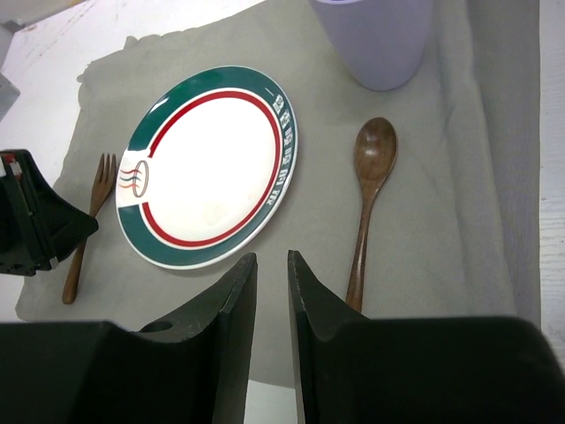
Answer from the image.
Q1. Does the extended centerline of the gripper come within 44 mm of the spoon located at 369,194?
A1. no

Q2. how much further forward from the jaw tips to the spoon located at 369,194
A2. 94 mm

